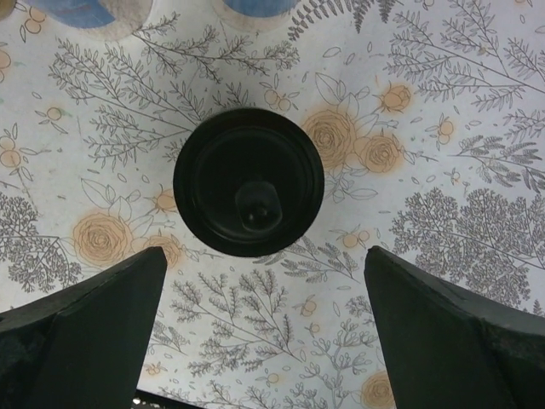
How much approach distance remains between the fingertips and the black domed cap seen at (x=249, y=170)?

The approach-axis offset between the TCP and the black domed cap seen at (x=249, y=170) is 0.023 m.

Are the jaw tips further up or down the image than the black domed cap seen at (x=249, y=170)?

The jaw tips are further down in the image.

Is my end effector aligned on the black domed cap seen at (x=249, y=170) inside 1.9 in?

yes

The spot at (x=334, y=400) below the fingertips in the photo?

Yes.

